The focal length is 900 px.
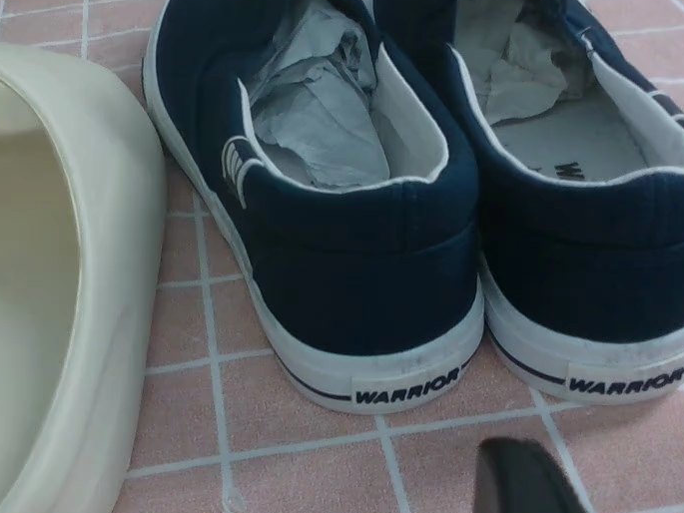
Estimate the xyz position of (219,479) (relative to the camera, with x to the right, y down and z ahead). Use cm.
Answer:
(-3.7, 6.8, 26.9)

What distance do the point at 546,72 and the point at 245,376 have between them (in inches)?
5.92

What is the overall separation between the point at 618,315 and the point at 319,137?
120 mm

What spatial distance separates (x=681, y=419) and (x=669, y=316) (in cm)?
3.9

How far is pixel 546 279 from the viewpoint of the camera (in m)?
0.262

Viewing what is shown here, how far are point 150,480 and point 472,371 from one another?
10.8 cm

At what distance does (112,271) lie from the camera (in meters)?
0.286

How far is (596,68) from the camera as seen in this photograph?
0.293 metres

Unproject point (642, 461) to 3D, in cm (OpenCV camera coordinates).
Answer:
(8.6, 5.9, 27.1)

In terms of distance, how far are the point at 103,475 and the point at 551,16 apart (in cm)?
21.1

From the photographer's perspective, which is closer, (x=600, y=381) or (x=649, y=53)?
(x=600, y=381)

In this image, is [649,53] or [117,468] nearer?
[117,468]

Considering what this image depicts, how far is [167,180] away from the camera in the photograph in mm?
377

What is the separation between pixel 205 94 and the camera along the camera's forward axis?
0.986 feet

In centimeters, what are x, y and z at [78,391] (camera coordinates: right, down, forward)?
(-7.5, 3.9, 25.0)

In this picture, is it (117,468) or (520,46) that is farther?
(520,46)

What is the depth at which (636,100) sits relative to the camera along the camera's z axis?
0.275 meters

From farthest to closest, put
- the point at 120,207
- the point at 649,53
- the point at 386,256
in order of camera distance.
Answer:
the point at 649,53 → the point at 120,207 → the point at 386,256

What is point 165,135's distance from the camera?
1.204ft

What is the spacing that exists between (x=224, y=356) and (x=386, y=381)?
6.3 cm

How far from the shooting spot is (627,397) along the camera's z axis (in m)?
0.279

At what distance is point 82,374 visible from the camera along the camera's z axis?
253mm

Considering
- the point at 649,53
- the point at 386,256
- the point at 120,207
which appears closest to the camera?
the point at 386,256
